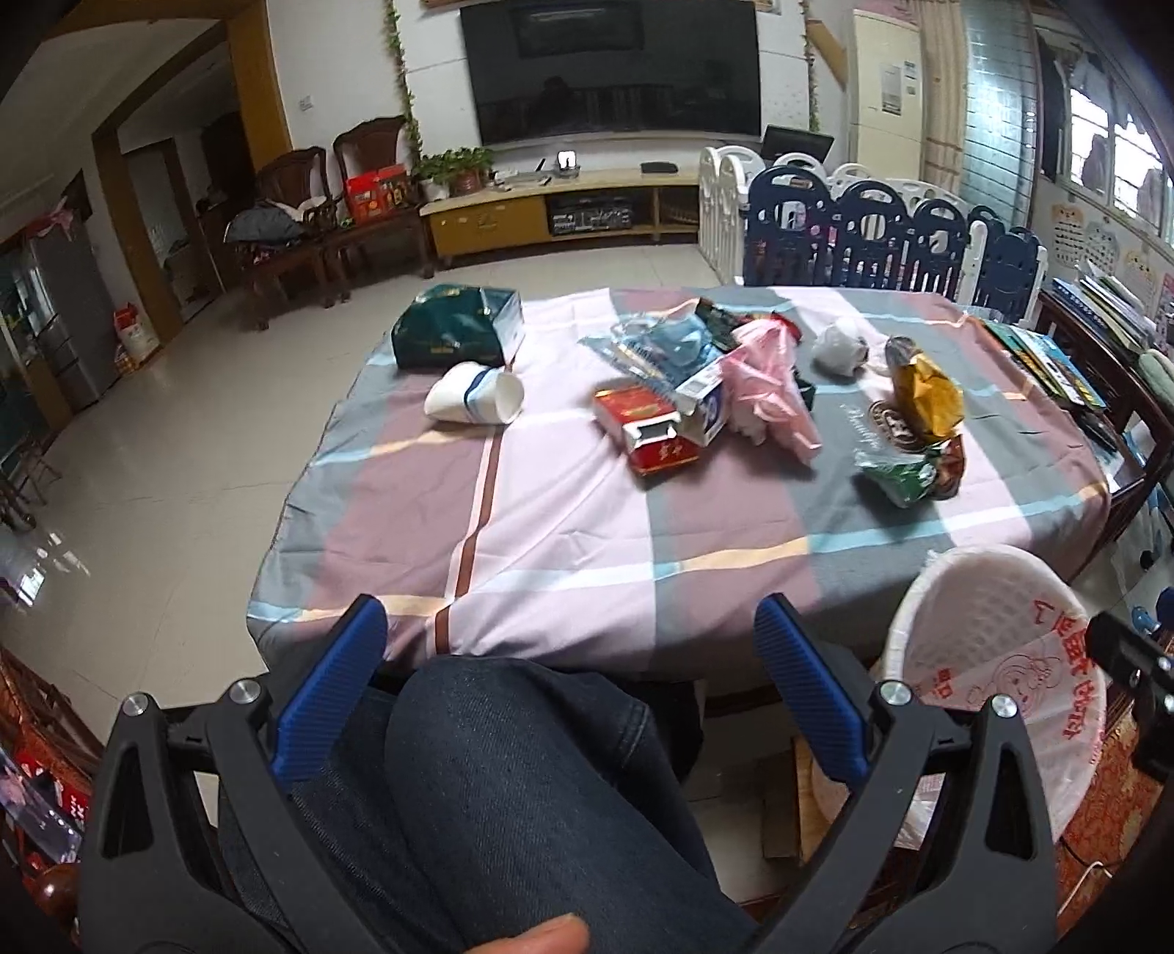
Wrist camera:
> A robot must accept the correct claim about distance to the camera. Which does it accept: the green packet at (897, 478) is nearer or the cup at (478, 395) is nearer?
the green packet is nearer
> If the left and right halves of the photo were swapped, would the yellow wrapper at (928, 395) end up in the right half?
no
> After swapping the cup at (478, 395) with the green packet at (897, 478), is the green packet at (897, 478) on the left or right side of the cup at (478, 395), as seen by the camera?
left
